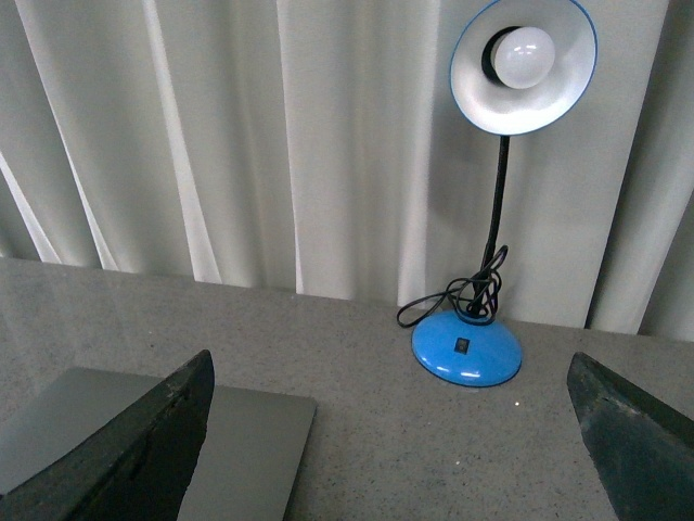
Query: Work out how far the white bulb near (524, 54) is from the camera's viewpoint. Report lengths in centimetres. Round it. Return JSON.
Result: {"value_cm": 35}
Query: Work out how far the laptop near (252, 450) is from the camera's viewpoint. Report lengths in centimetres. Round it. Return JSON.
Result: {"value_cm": 42}
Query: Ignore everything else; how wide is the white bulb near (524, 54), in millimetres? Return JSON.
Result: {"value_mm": 49}
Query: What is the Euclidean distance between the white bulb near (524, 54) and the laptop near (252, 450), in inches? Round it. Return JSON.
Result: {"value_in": 17}
